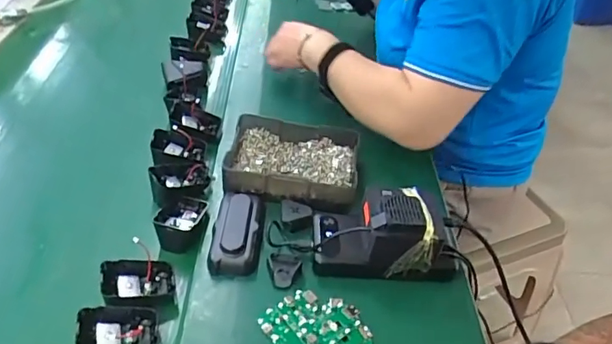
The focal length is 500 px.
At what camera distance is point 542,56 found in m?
0.696

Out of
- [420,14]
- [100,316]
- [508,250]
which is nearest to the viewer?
[100,316]

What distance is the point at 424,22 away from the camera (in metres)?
0.633

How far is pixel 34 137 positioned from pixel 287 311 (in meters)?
0.497

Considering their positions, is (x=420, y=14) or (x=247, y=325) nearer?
(x=247, y=325)

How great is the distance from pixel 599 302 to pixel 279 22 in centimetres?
124.8

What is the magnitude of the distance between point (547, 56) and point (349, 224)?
0.390 m

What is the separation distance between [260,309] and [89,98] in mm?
544

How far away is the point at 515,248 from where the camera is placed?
3.058ft

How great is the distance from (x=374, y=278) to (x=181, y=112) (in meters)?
0.355

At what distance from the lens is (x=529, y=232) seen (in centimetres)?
94.7

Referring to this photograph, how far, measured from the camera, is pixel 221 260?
51.5 centimetres

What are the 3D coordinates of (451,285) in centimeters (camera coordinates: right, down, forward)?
(15.9, 12.4, 54.7)

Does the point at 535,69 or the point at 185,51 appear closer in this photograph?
the point at 535,69

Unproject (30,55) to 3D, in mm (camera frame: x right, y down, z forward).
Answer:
(-476, -202, 868)

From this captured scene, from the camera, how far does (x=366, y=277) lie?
1.771 feet

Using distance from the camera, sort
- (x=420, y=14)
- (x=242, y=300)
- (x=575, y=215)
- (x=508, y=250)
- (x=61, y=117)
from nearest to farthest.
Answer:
(x=242, y=300) < (x=420, y=14) < (x=61, y=117) < (x=508, y=250) < (x=575, y=215)

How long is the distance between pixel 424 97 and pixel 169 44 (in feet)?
1.473

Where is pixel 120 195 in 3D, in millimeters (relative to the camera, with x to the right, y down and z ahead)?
(-287, 36, 775)

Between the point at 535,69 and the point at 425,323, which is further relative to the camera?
the point at 535,69

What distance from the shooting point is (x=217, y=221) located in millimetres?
559

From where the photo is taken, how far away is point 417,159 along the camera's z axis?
0.662m

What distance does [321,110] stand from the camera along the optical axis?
818 mm
